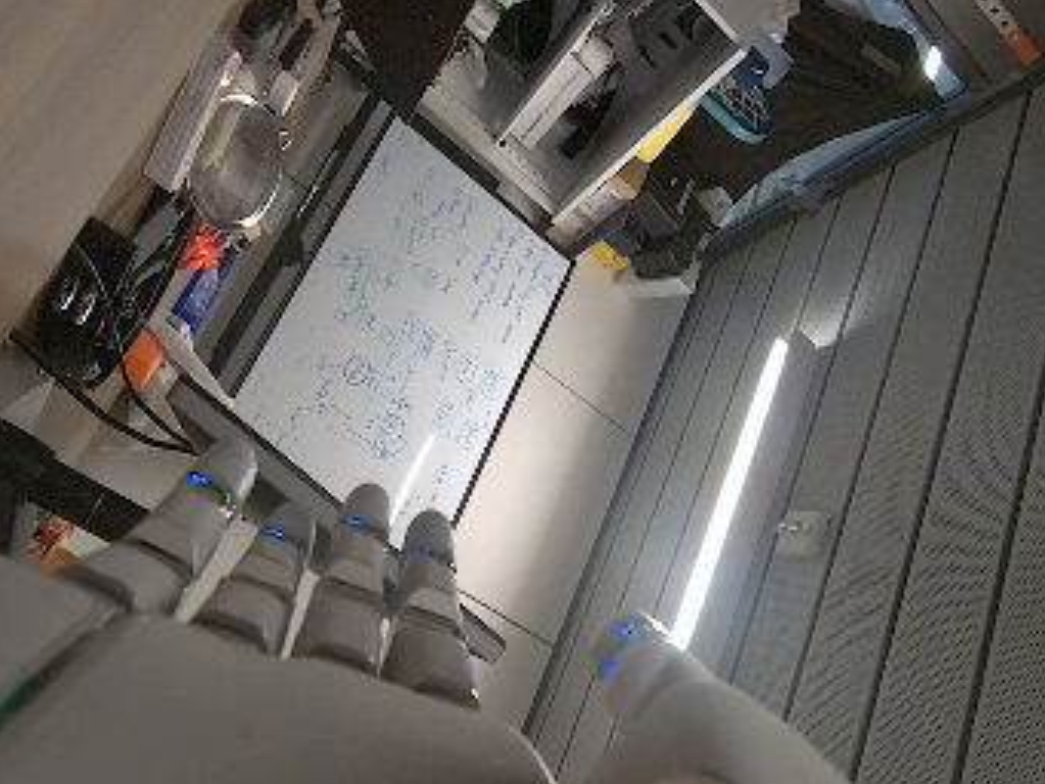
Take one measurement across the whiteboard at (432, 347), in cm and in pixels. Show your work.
Actual size ≈ 72.0 cm
Edges: (303, 273), (510, 393)
Apparent size = √((510 − 303)² + (393 − 273)²) = 239 px
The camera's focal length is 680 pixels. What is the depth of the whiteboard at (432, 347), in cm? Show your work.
Depth = focal length × actual size / apparent size = 680 × 72.0 / 239 = 204.9 cm
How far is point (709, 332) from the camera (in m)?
2.551
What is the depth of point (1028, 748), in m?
1.198
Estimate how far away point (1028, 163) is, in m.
1.730
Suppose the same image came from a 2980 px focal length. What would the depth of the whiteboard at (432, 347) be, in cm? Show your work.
Depth = focal length × actual size / apparent size = 2980 × 72.0 / 239 = 897.7 cm
